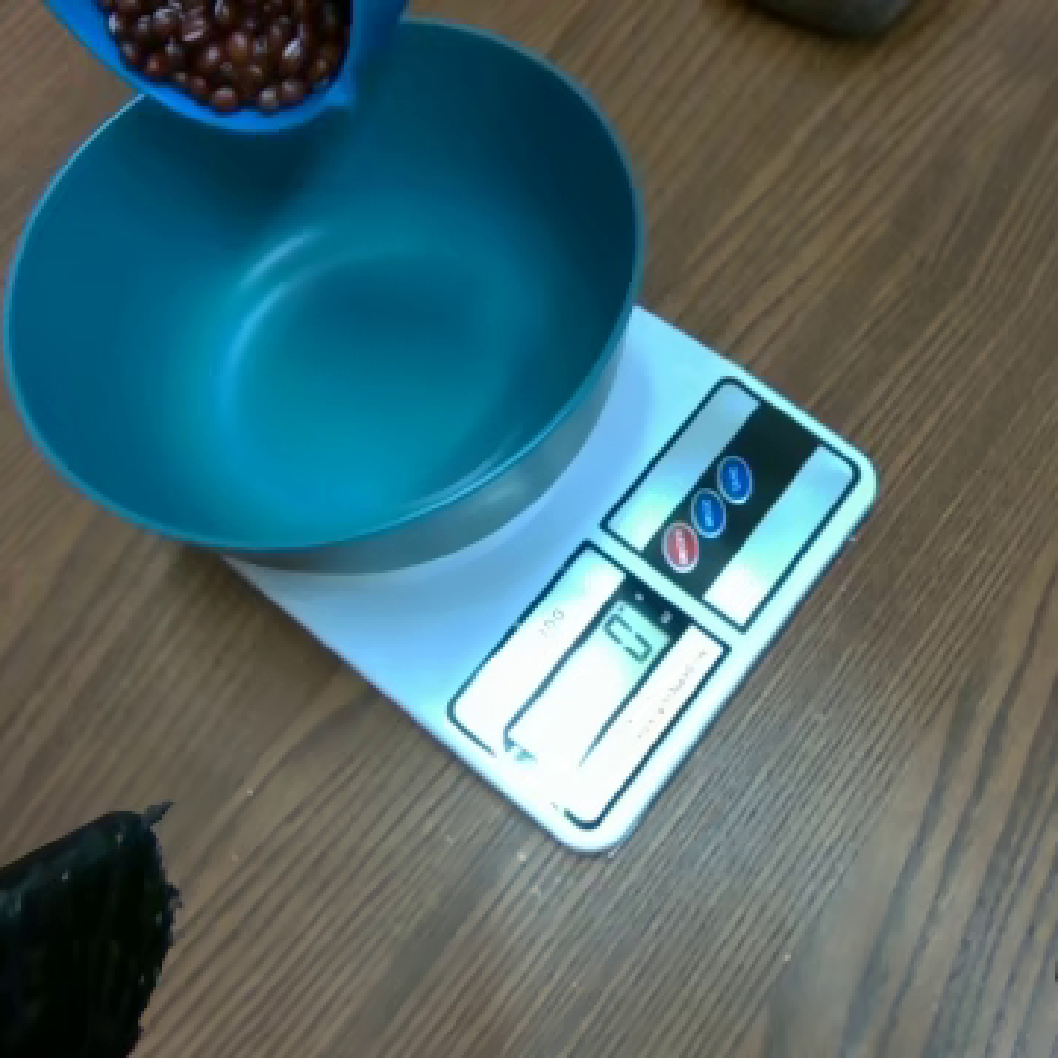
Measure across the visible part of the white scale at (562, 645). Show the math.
True size ≈ 15.1 cm
Edge pixels: (415, 718), (717, 353)
Apparent size = √((717 - 415)² + (718 - 353)²) = 474 px
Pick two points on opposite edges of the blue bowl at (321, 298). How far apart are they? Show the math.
True size ≈ 16.3 cm
Edge pixels: (11, 381), (639, 218)
Apparent size = √((639 - 11)² + (381 - 218)²) = 649 px
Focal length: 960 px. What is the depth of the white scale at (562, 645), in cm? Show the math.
Distance from the camera = focal length × true size / apparent size = 960 × 15.1 / 474 = 30.6 cm
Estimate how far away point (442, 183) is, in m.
0.311
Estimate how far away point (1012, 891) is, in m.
0.268
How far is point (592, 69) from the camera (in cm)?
40.6
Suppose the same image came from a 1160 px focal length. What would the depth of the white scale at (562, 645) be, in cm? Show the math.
Distance from the camera = focal length × true size / apparent size = 1160 × 15.1 / 474 = 37.0 cm
